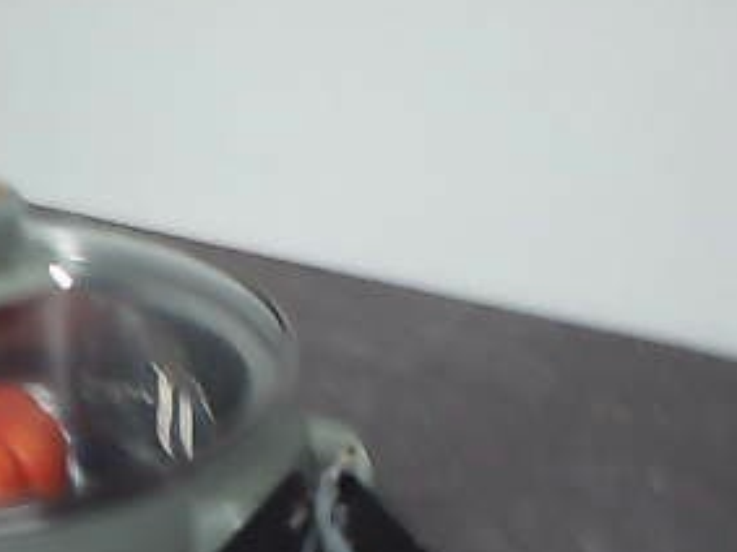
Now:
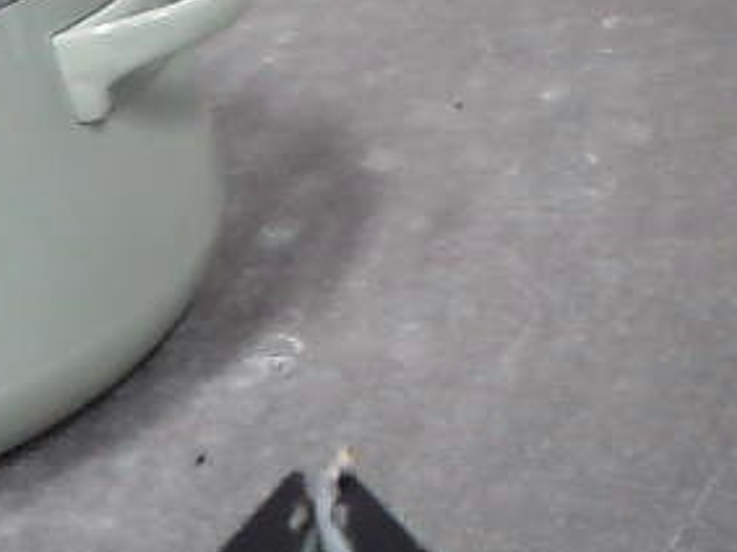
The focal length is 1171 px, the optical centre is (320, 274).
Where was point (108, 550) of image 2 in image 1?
out of view
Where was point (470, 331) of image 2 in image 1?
out of view
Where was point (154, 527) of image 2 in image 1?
out of view
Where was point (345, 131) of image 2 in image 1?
hidden
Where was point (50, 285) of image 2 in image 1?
out of view
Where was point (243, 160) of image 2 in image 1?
hidden
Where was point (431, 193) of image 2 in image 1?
out of view
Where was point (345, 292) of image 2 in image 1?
out of view
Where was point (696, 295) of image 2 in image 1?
out of view
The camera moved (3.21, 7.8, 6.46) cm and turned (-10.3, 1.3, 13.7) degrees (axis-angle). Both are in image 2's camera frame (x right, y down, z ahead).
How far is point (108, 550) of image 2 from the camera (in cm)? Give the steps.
In image 1: out of view, so can't triangulate
Estimated depth: about 31.3 cm
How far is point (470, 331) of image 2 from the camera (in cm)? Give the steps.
In image 1: out of view, so can't triangulate
Estimated depth: about 37.4 cm
